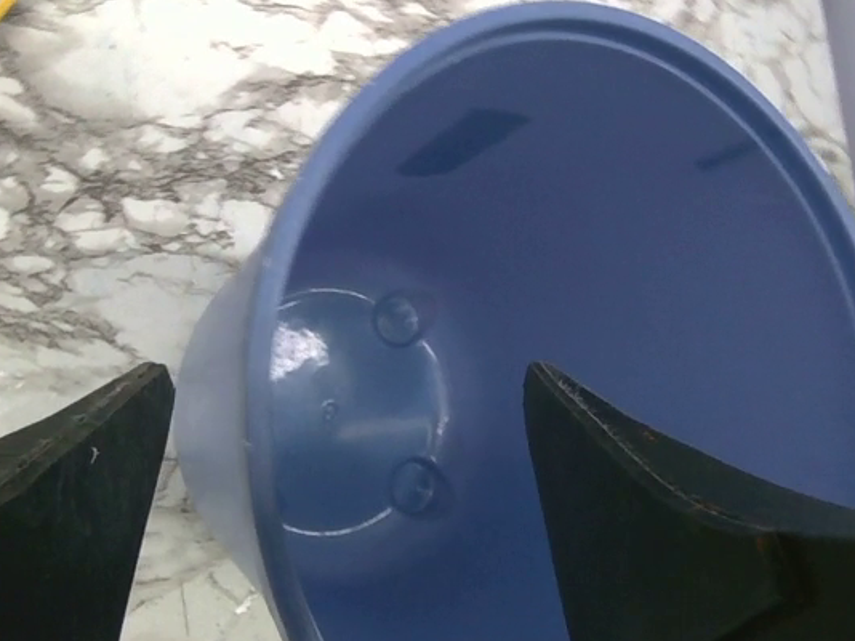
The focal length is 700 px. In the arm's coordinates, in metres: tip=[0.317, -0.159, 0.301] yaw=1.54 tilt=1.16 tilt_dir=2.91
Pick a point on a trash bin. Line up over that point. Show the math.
Trash bin: pixel (564, 205)
Spot straight below the gripper: (154, 428)
Gap right in the picture ≈ 0.150 m
Gap up in the picture ≈ 0.097 m
Picture right, in the arm's axes = (cos(yaw), sin(yaw)) = (cos(1.54), sin(1.54)) = (0.031, 1.000)
Picture up, in the arm's axes = (-sin(yaw), cos(yaw)) = (-1.000, 0.031)
Move = gap right * picture right + gap up * picture up = 0.150 * (0.031, 1.000) + 0.097 * (-1.000, 0.031) = (-0.092, 0.153) m
New position = tip + move = (0.317, -0.159) + (-0.092, 0.153) = (0.225, -0.006) m
Length of the move = sqrt((-0.092)^2 + 0.153^2) = 0.179 m
Lined up already (within 0.02 m)? 0.179 >= 0.02, so no
